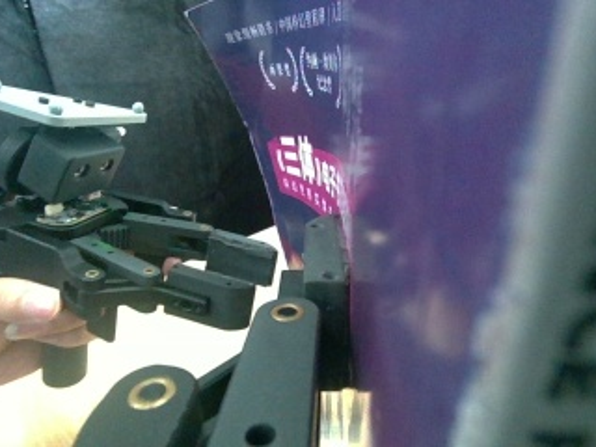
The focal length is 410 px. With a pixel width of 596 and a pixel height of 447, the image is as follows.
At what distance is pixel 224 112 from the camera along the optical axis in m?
1.311

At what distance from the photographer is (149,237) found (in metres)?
0.237

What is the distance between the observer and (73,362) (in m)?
0.257

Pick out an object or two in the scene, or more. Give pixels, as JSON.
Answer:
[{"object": "cover", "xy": [412, 187]}]

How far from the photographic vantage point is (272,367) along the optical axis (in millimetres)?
65

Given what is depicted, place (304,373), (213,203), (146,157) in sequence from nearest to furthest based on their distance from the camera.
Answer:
(304,373) < (146,157) < (213,203)

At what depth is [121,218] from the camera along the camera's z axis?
0.776ft

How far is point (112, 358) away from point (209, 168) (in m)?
0.999

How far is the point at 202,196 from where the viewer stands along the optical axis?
135.2 cm

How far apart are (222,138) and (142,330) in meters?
0.985

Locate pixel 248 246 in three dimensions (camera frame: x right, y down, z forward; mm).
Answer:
(-28, 13, 233)

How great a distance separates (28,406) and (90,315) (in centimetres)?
24.4

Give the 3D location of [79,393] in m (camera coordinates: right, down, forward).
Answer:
(-0.189, 0.148, 0.360)

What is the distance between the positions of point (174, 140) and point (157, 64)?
0.218 metres

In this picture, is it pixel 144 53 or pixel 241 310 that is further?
pixel 144 53

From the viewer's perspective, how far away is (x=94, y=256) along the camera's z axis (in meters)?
0.195

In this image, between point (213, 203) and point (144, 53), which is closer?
point (144, 53)

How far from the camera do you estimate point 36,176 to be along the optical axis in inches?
7.78
